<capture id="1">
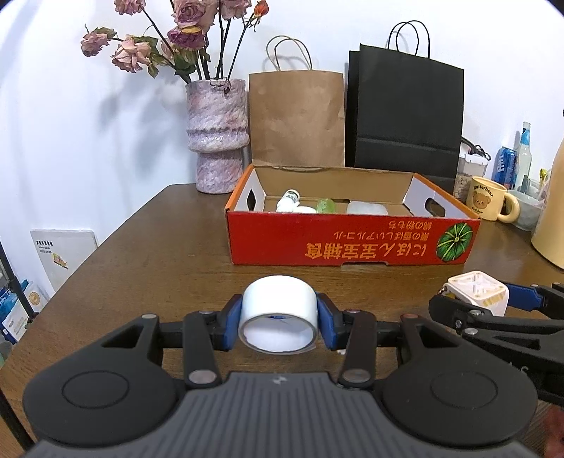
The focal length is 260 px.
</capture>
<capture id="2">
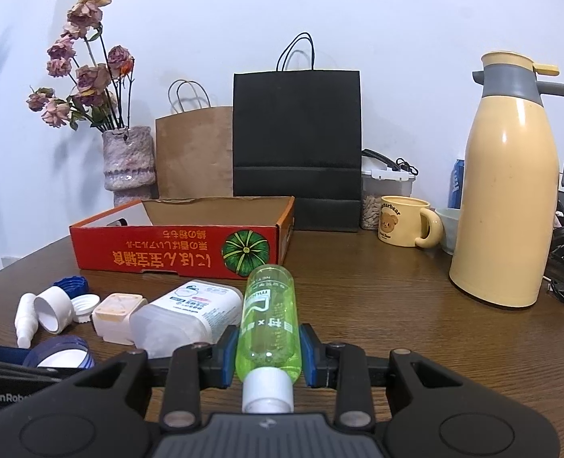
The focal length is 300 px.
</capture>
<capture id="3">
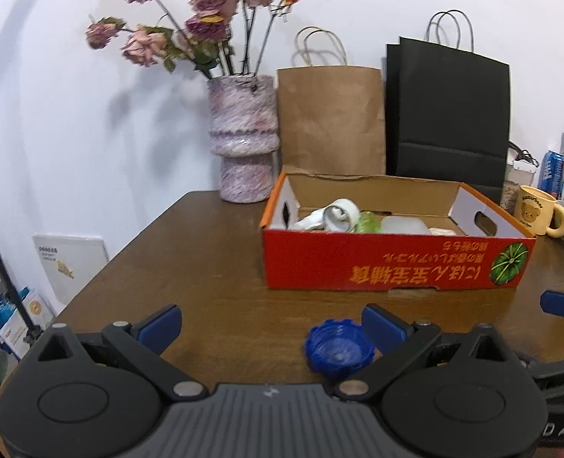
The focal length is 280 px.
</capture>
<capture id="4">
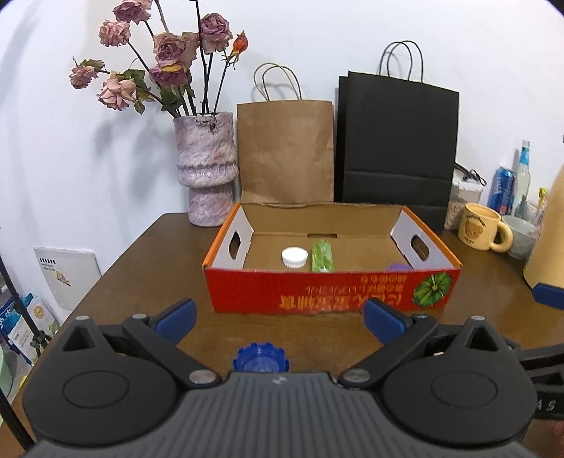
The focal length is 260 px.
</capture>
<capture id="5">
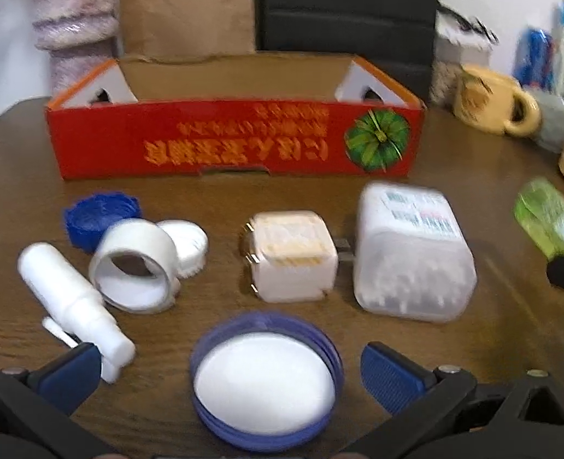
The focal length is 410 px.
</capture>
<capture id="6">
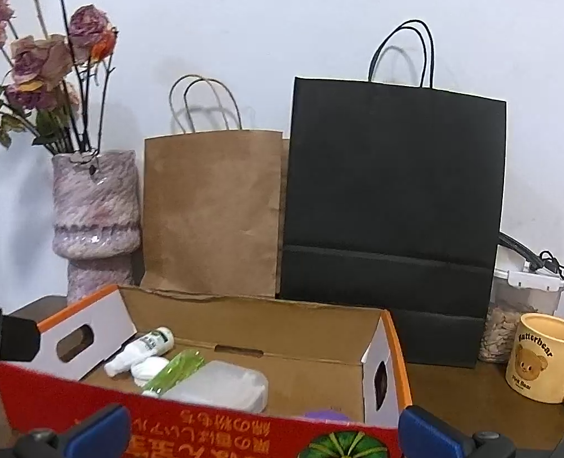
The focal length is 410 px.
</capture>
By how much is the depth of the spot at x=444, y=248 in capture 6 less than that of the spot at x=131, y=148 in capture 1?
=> 0.154 m
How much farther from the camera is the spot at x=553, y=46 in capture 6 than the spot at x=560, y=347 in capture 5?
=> 0.287 m
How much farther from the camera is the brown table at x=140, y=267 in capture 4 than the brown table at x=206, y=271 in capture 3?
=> 0.087 m
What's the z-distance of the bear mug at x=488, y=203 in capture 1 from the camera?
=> 0.442 m
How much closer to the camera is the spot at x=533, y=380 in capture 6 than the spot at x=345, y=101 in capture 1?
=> 0.142 m
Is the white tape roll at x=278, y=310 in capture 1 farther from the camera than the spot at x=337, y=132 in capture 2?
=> No
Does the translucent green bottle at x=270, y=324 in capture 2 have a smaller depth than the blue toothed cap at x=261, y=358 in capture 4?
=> Yes
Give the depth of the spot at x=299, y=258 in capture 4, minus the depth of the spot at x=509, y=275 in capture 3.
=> 0.157 m
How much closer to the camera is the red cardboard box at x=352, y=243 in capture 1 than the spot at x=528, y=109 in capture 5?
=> 0.187 m
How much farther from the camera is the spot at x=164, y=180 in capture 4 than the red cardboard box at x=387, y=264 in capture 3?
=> 0.368 m
